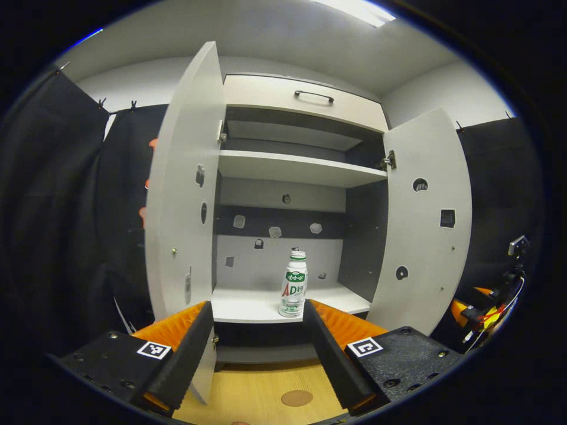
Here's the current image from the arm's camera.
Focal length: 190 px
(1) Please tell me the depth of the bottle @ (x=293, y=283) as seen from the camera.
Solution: 42.6 cm
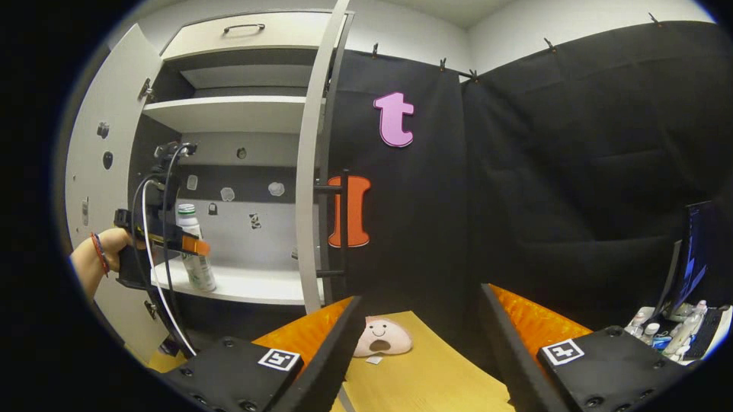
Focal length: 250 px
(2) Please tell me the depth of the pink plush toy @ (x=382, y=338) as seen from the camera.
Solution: 71.1 cm
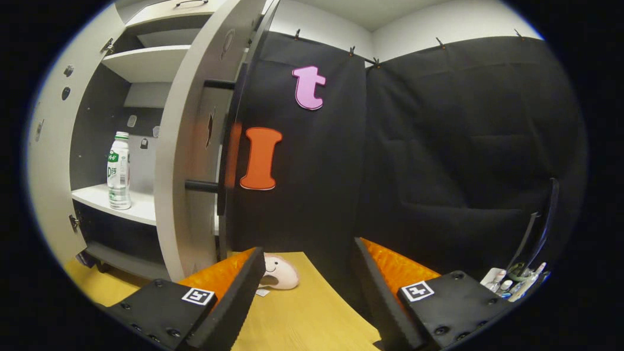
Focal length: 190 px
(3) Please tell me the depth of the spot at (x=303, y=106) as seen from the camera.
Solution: 86.4 cm
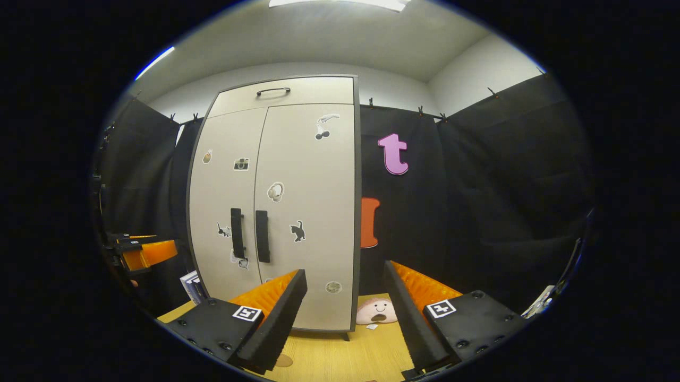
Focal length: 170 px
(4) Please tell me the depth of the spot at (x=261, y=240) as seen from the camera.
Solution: 41.9 cm
